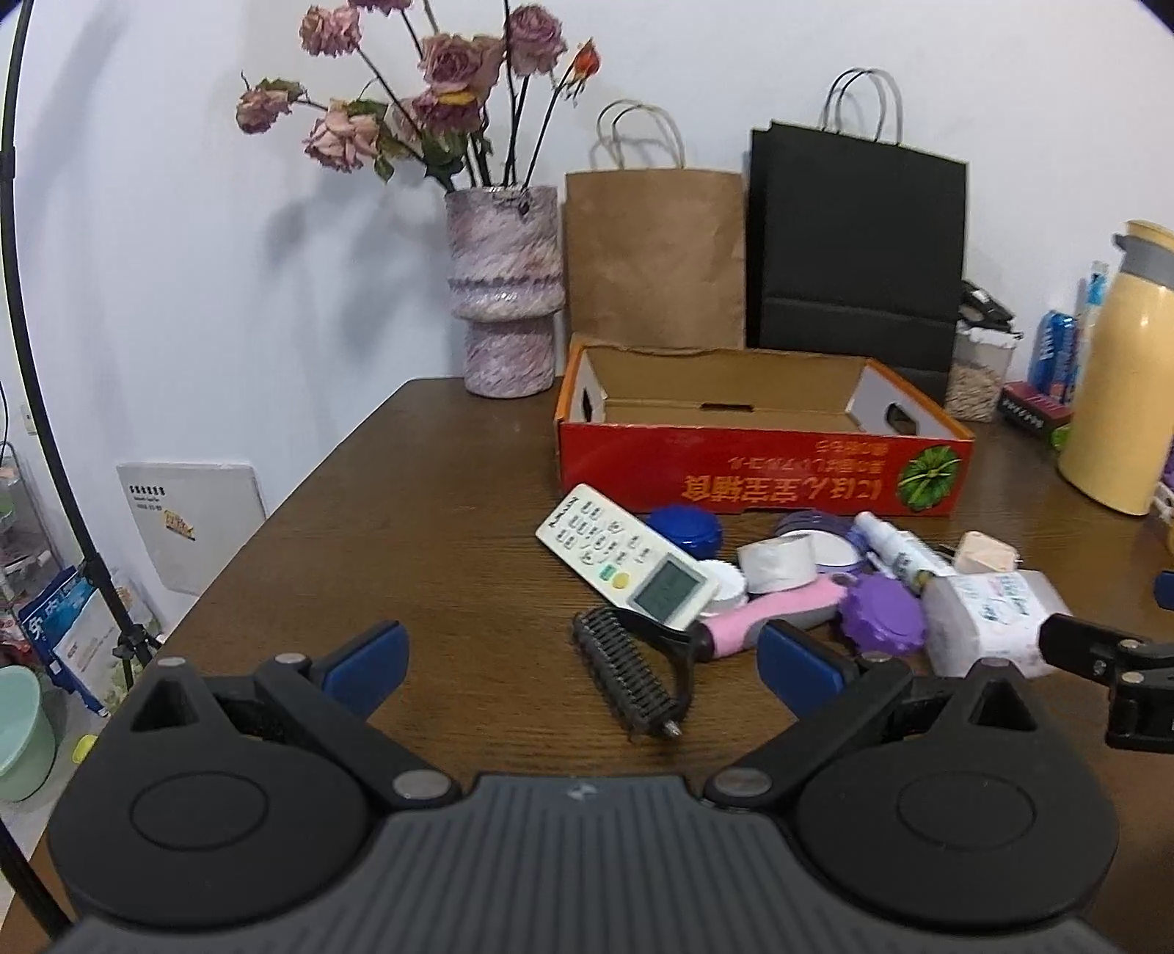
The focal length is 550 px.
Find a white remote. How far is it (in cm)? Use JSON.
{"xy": [637, 571], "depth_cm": 31.0}
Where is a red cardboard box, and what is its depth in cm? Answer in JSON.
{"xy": [723, 432], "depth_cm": 36.1}
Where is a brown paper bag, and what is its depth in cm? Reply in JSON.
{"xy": [654, 240], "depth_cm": 57.2}
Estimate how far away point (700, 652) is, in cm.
26.2
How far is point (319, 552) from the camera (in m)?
0.36
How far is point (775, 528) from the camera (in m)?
0.36
